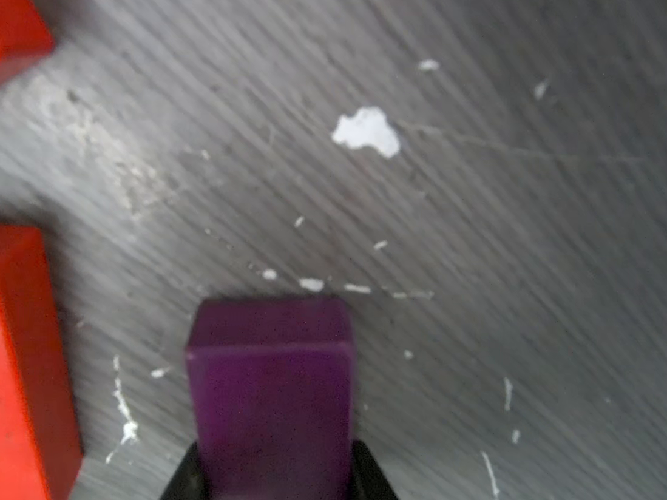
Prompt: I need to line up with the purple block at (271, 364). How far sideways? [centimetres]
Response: 0.3 cm left

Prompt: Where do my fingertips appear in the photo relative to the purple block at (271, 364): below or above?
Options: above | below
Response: below

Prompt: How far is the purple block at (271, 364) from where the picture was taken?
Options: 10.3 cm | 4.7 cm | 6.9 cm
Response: 6.9 cm

